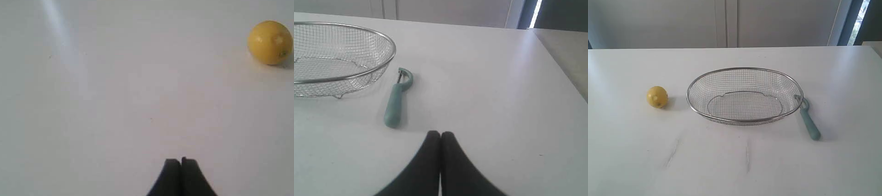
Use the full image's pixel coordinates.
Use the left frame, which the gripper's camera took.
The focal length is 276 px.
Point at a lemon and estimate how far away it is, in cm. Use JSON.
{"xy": [270, 42], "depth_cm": 37.3}
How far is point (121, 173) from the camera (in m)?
0.283
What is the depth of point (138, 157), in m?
0.297
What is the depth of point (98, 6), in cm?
62.4
